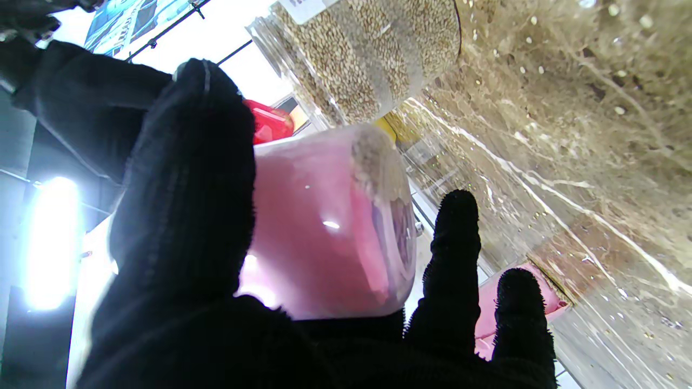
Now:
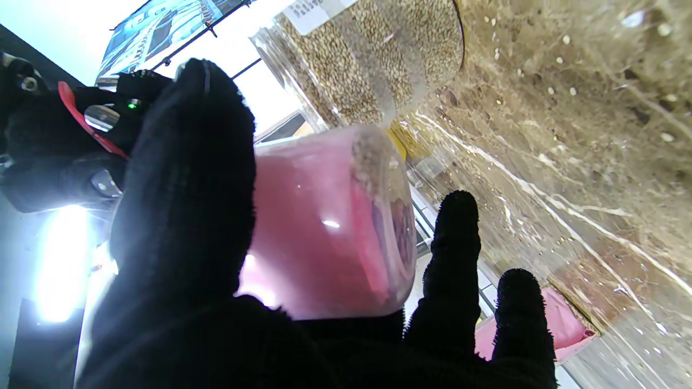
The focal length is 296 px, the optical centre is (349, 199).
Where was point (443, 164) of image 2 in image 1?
[430, 147]
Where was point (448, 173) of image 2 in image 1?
[436, 155]
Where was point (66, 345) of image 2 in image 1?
[59, 334]
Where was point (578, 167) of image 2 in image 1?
[548, 143]
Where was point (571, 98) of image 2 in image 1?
[540, 76]
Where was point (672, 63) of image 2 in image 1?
[621, 41]
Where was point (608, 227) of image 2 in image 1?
[575, 200]
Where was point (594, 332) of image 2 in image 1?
[567, 302]
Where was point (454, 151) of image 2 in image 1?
[440, 133]
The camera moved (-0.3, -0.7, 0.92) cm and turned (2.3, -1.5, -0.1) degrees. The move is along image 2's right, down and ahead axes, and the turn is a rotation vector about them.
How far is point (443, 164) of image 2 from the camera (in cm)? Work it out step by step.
Same point in image 1: (430, 147)
Lens distortion: small
Without the rotation = (430, 147) rotated by (-2.3, 1.5, 0.1) degrees = (438, 159)
Shift in x = 438 − 443 = -5 px, too small to triangulate
Depth by eye ≈ 31.2 cm
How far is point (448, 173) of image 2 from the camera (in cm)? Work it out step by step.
Same point in image 1: (436, 155)
Lens distortion: small
Without the rotation = (436, 155) rotated by (-2.3, 1.5, 0.1) degrees = (444, 167)
Shift in y = 167 − 173 = -6 px, too small to triangulate
Depth by eye ≈ 31.6 cm
